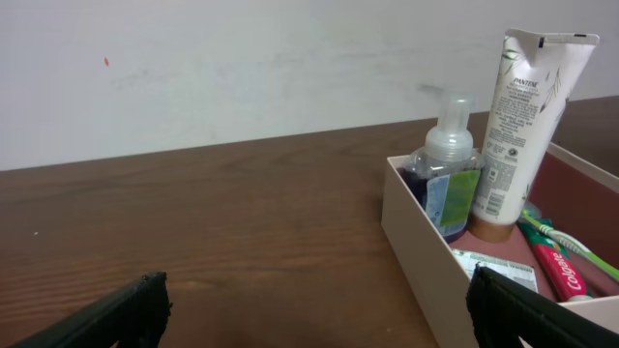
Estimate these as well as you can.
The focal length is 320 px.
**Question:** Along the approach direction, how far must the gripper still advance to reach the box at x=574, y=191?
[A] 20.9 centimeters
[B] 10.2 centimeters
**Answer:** A

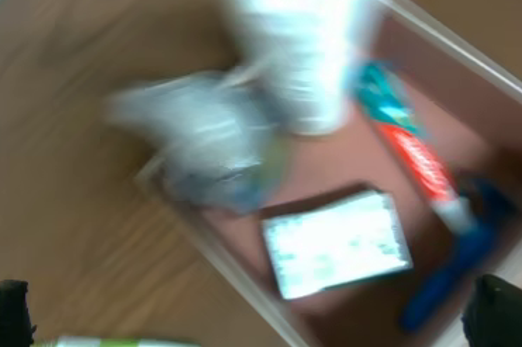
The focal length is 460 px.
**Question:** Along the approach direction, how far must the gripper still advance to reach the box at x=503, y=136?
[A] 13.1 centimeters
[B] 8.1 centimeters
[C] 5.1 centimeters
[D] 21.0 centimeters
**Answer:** D

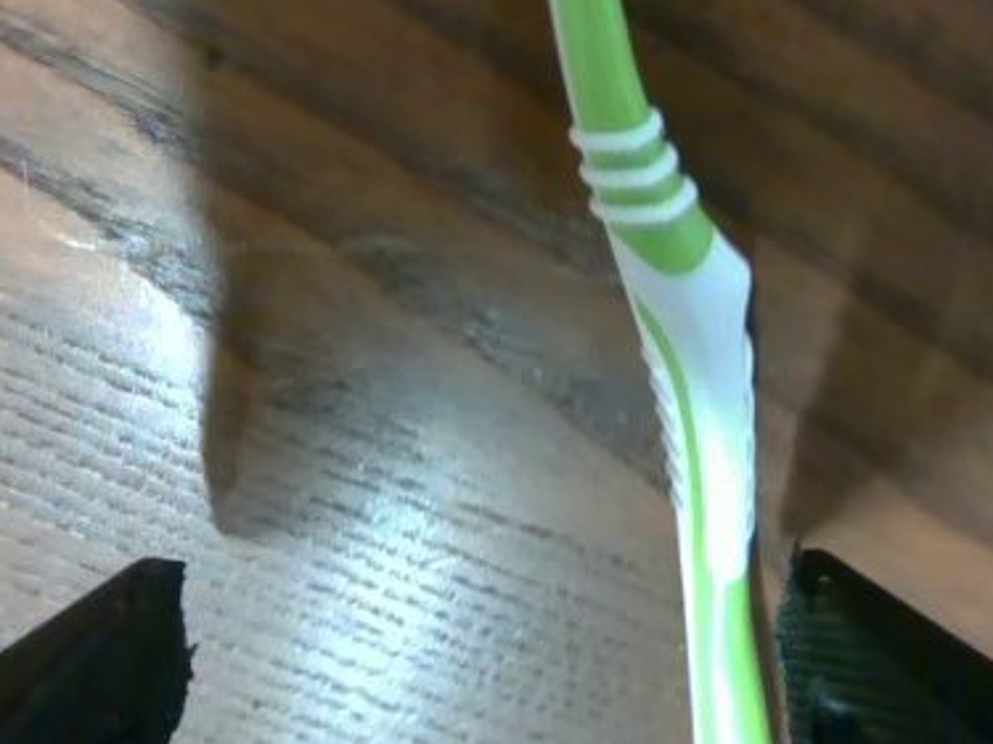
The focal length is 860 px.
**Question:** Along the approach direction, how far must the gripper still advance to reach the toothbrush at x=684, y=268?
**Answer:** 0.9 centimeters

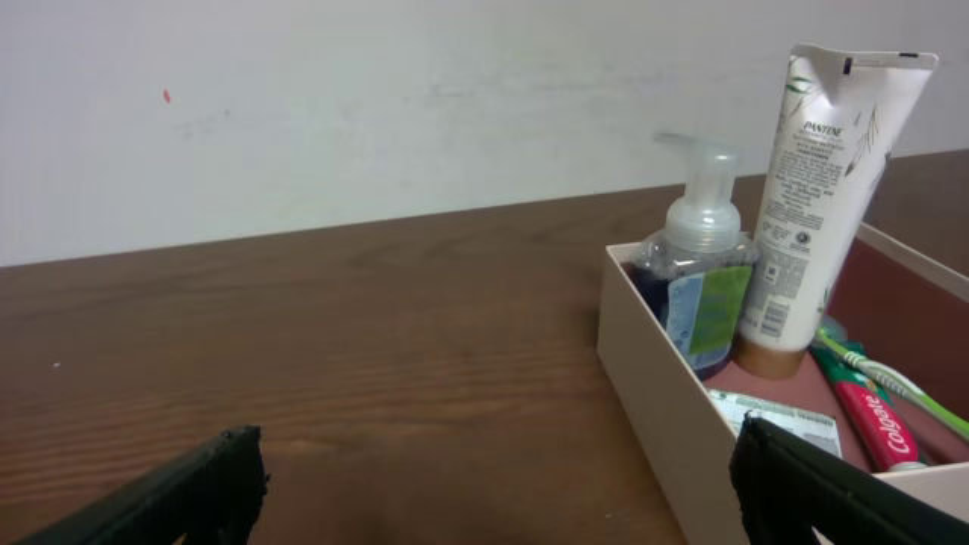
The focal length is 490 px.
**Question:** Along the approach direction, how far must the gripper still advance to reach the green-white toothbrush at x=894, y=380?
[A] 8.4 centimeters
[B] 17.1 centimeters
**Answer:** B

